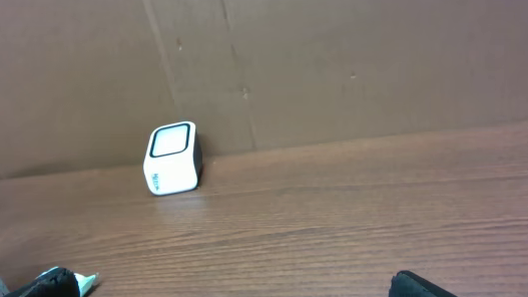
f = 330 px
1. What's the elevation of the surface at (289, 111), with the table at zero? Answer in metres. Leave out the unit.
0.071
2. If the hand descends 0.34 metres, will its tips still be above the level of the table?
nope
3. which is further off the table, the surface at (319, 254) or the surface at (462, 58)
surface at (462, 58)
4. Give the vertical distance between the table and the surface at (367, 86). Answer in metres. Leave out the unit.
0.095
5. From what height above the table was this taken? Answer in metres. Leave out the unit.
0.255
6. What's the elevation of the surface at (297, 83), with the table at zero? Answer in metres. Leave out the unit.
0.119
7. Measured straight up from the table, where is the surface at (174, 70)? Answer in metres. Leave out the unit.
0.183
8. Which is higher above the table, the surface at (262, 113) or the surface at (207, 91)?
surface at (207, 91)
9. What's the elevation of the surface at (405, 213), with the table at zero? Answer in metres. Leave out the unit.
0.000
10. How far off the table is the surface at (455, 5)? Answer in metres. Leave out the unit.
0.194
